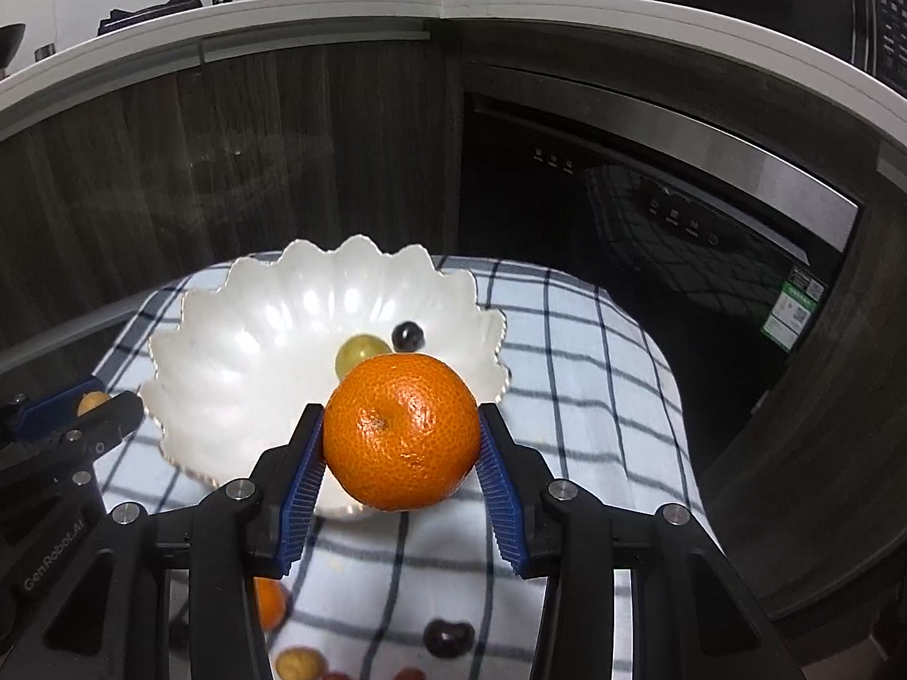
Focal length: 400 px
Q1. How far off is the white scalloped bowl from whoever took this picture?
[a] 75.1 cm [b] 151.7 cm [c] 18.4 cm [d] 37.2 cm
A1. [d]

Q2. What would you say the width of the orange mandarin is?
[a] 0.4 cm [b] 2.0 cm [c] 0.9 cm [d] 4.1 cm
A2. [d]

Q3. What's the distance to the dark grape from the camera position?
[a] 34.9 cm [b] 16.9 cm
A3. [a]

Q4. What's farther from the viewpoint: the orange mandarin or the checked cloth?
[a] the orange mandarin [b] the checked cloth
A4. [b]

